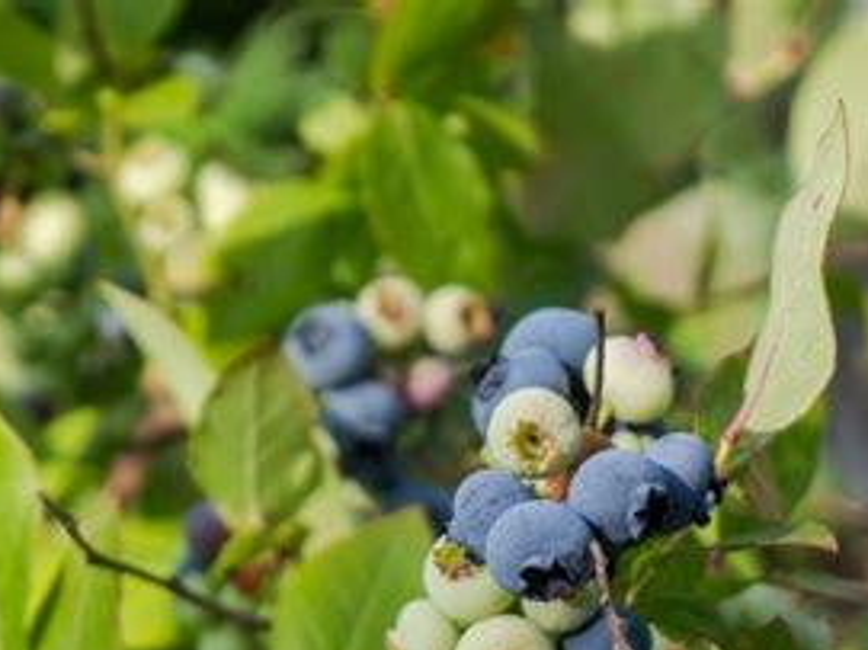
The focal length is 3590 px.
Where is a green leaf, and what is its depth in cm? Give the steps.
Position in the image: (799, 299)
Endpoints: (773, 430), (837, 107)
Apparent span = √((837 − 773)² + (430 − 107)²) = 329 px
Physical span ≈ 4.6 cm
Distance from the camera = focal length × physical span ÷ apparent span = 3590 × 4.6 ÷ 329 = 50.2 cm
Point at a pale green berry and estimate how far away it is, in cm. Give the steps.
Position in the image: (533, 433)
Endpoints: (488, 443), (581, 424)
Apparent span = √((581 − 488)² + (443 − 424)²) = 95 px
Physical span ≈ 1.3 cm
Distance from the camera = focal length × physical span ÷ apparent span = 3590 × 1.3 ÷ 95 = 49.1 cm
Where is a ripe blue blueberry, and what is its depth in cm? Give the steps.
Position in the image: (539, 552)
Endpoints: (488, 542), (590, 558)
Apparent span = √((590 − 488)² + (558 − 542)²) = 103 px
Physical span ≈ 1.4 cm
Distance from the camera = focal length × physical span ÷ apparent span = 3590 × 1.4 ÷ 103 = 48.8 cm
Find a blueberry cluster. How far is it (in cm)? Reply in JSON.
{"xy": [555, 517], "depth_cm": 47.6}
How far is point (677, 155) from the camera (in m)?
0.72
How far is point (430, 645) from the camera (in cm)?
51.6
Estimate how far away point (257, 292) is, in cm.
67.0
